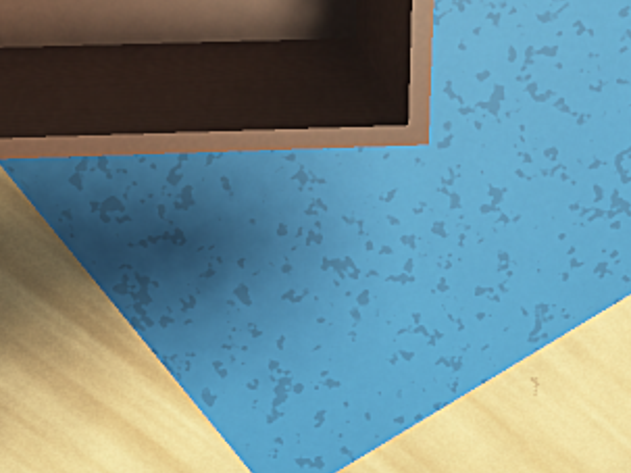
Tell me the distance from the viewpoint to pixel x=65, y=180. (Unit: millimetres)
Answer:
Depth: 234 mm.
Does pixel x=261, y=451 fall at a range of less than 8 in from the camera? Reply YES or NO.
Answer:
NO.
